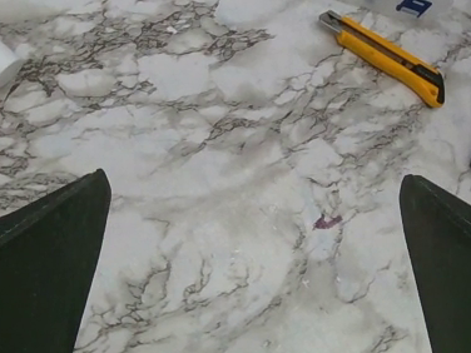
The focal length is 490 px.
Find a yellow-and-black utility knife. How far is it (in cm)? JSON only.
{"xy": [417, 74], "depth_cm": 47.1}
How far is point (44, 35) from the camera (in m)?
0.358
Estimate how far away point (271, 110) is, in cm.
40.8
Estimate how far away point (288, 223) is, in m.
0.374
